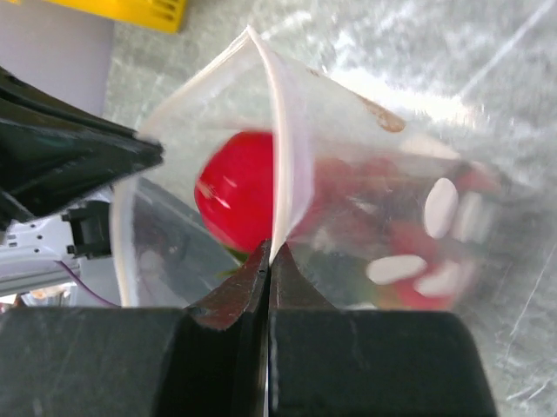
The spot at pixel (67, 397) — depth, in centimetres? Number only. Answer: 2.9
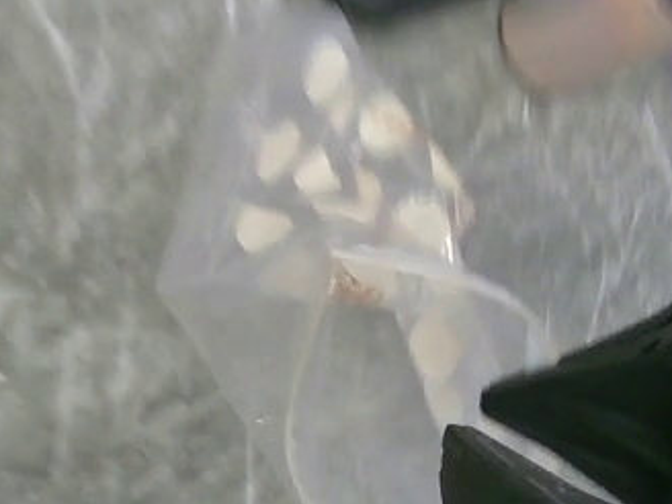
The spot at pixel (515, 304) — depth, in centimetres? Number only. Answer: 56.5
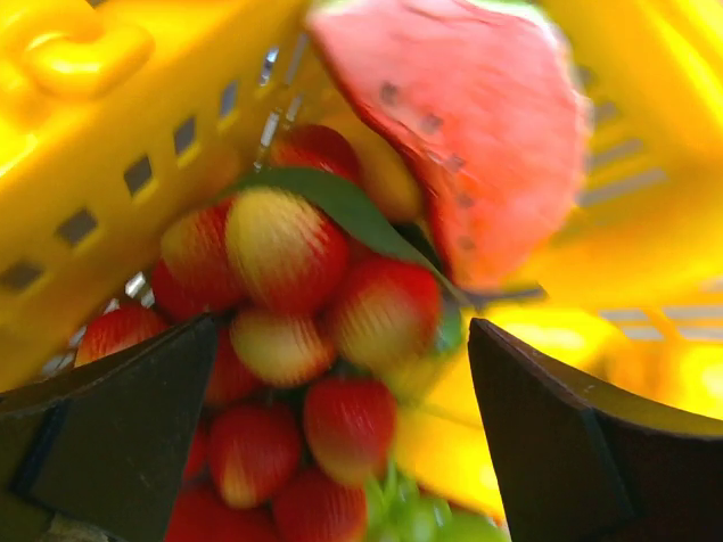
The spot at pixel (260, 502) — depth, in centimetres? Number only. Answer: 16.5
